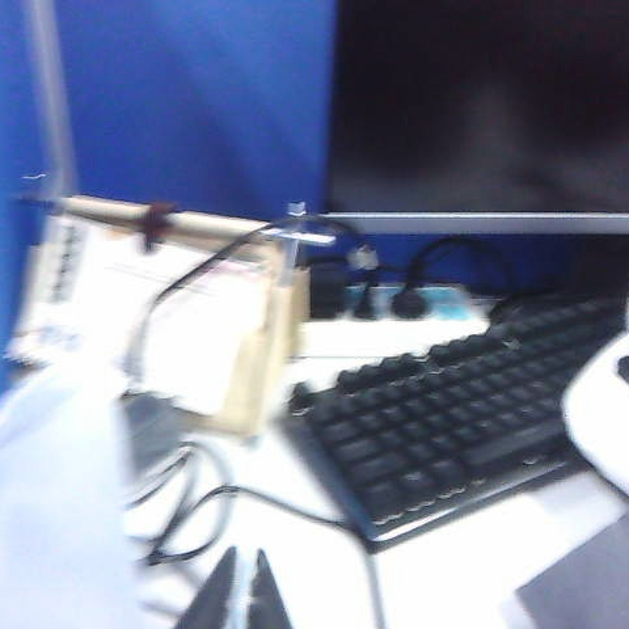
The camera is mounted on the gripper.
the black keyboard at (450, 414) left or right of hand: Right.
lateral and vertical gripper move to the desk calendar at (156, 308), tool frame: Left 4.0 in, down 5.1 in.
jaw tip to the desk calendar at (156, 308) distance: 14.3 in.
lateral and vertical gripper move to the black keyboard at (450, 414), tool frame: Right 4.4 in, down 7.4 in.
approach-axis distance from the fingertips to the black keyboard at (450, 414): 10.8 in.
